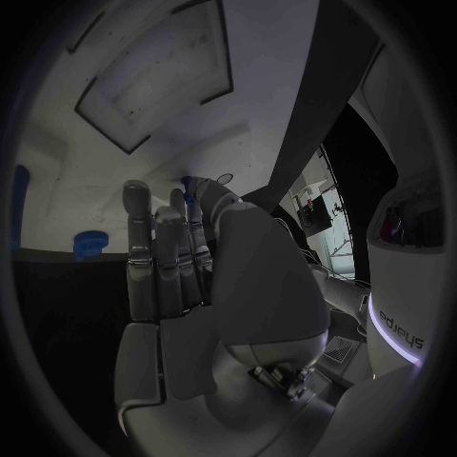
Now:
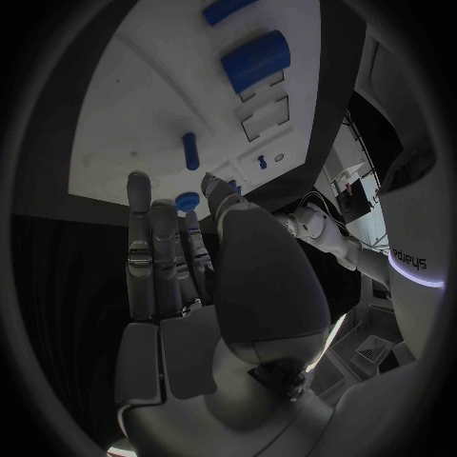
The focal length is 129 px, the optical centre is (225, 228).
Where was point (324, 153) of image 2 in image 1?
[295, 173]
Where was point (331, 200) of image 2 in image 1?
[292, 214]
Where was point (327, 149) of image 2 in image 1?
[300, 168]
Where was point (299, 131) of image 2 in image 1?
[262, 134]
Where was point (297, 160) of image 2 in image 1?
[256, 181]
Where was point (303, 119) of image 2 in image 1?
[272, 109]
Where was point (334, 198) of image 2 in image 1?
[295, 212]
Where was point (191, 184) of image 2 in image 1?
[82, 225]
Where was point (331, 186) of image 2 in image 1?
[293, 201]
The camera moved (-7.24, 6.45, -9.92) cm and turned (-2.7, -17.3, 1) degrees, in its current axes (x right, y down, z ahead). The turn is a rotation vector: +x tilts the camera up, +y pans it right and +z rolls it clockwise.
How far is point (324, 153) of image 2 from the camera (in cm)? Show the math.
In image 1: (295, 173)
Lens distortion: too large to triangulate
Estimated depth ≈ 28.5 cm
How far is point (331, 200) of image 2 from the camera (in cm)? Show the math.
In image 1: (292, 214)
Lens distortion: too large to triangulate
Estimated depth ≈ 121.3 cm
